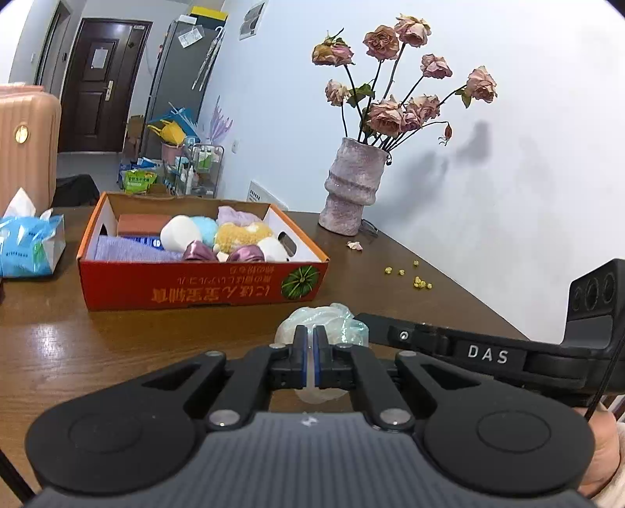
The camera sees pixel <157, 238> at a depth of 41 centimetres.
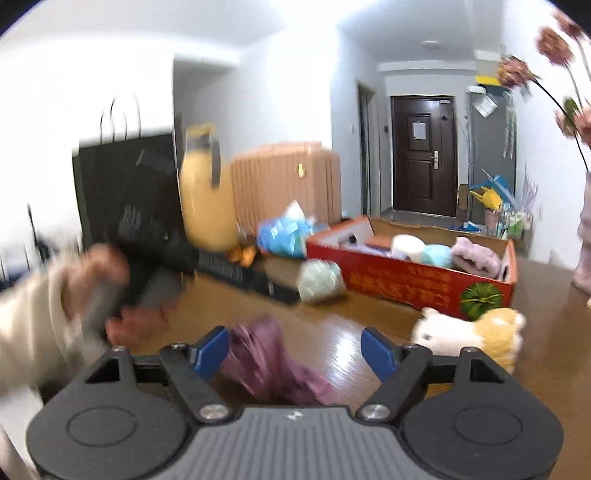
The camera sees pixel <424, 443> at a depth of 4 centimetres.
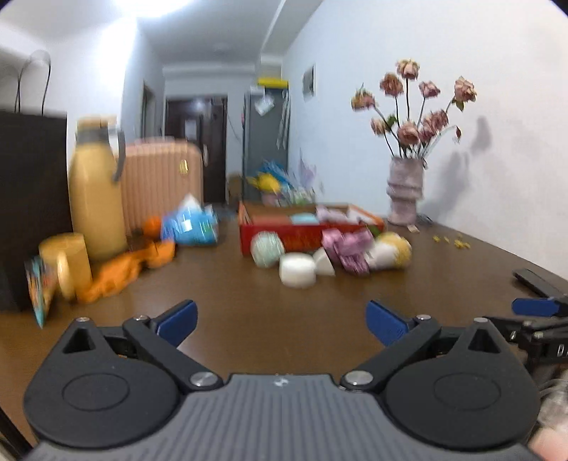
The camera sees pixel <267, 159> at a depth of 323 centimetres.
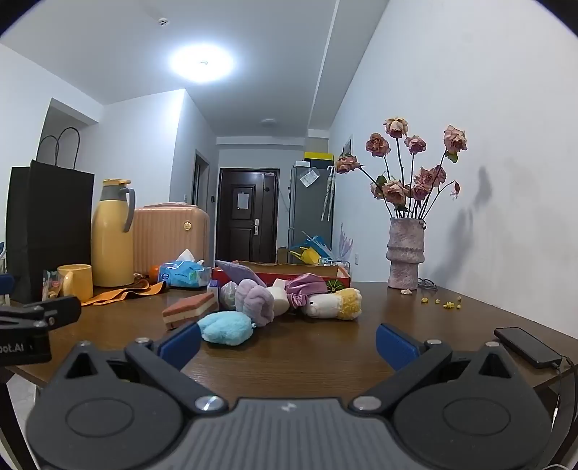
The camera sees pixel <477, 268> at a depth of 71 centimetres.
